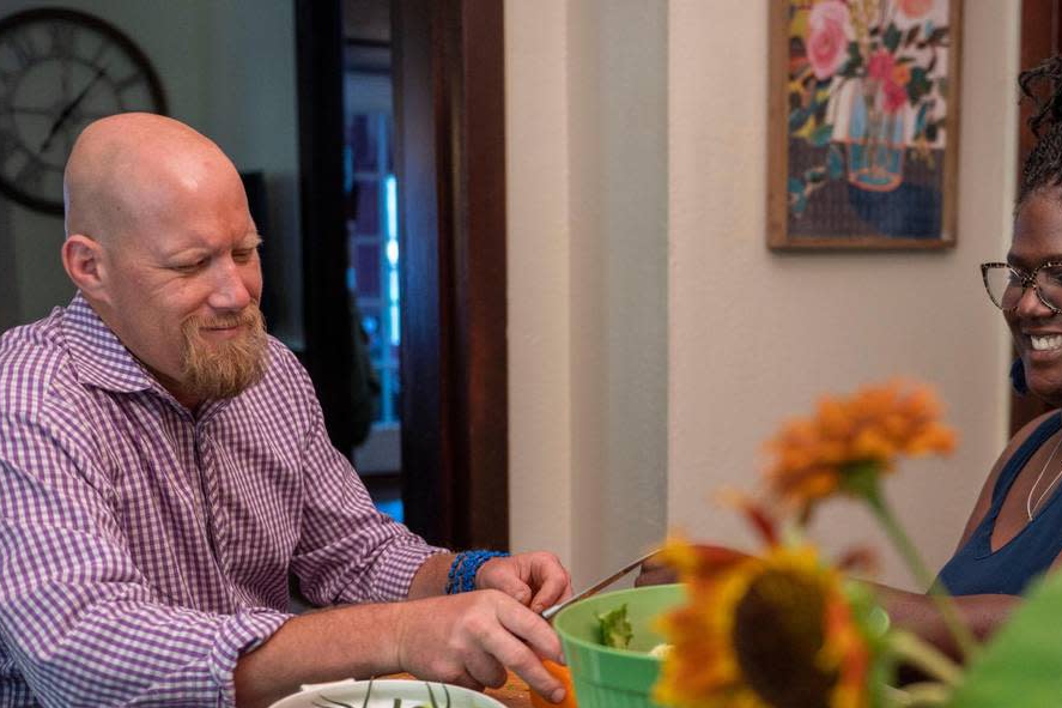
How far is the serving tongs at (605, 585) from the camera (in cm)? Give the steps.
Edge pixels: (543, 617), (658, 551)
Real size ≈ 13.4 cm
Size in the image = √((658 - 543)² + (617 - 551)²) = 133 px
Focal length ≈ 1350 px
Distance = focal length × real size / size in the image = 1350 × 13.4 / 133 = 136.0 cm
